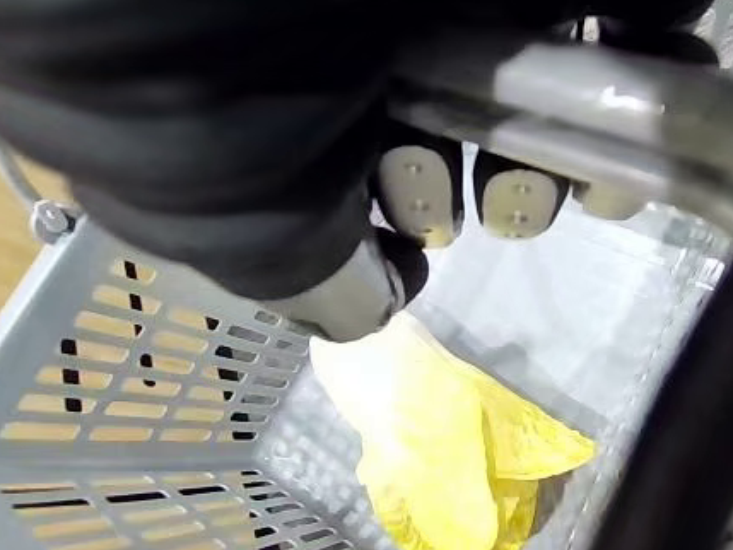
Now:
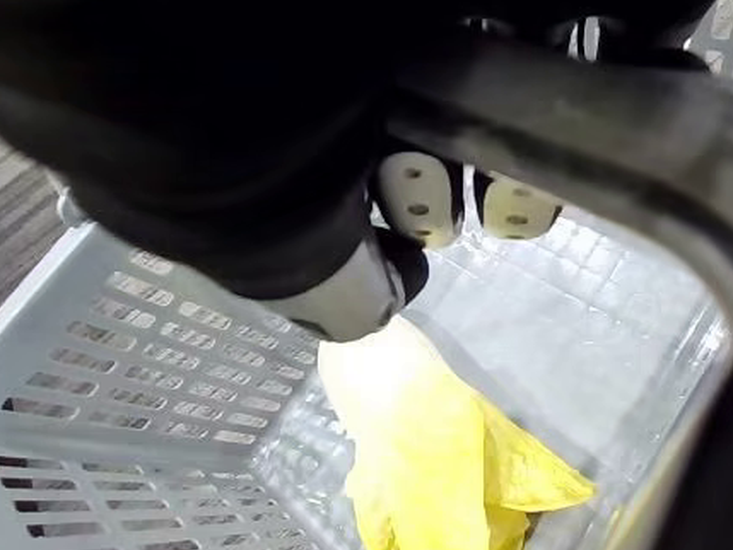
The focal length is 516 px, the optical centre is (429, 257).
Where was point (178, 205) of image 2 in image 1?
on the gripper
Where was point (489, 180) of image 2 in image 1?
on the gripper
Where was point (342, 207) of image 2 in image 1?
on the gripper
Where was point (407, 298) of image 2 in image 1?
on the gripper
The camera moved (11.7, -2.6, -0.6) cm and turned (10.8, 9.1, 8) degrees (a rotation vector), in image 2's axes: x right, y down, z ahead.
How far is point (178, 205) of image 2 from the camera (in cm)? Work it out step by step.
Match in image 1: it moves with the camera, so can't triangulate
Estimated depth ≈ 6.4 cm
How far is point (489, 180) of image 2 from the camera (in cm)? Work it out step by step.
Match in image 1: it moves with the camera, so can't triangulate
Estimated depth ≈ 9.8 cm
